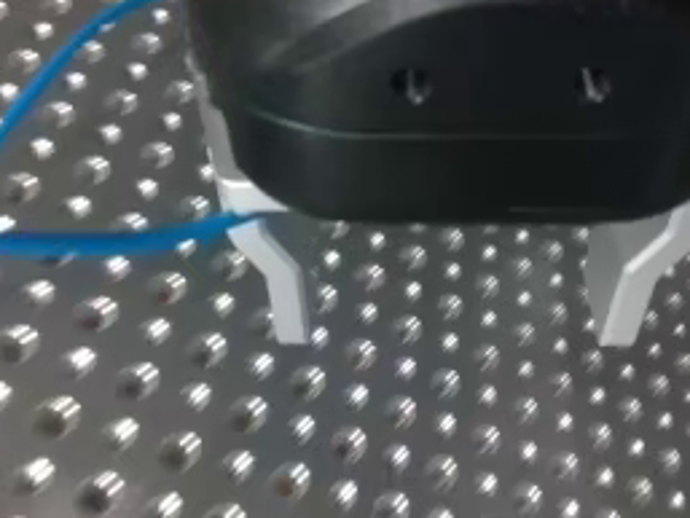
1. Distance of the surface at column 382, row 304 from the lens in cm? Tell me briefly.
Somewhere near 24.5 cm.
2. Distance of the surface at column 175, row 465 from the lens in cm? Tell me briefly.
Somewhere near 19.1 cm.
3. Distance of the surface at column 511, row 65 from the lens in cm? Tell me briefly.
Somewhere near 7.5 cm.
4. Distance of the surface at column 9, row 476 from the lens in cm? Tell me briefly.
Somewhere near 17.5 cm.
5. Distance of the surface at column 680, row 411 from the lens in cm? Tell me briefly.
Somewhere near 27.6 cm.
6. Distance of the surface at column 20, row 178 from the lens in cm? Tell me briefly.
Somewhere near 21.6 cm.
